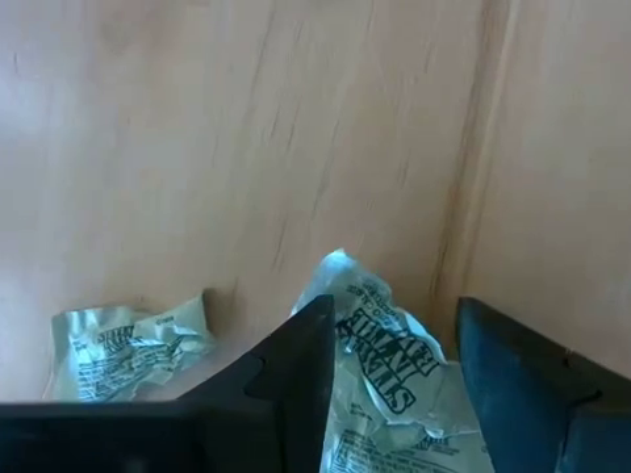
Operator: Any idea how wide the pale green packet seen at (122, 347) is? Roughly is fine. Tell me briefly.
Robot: Something like 1 inch.
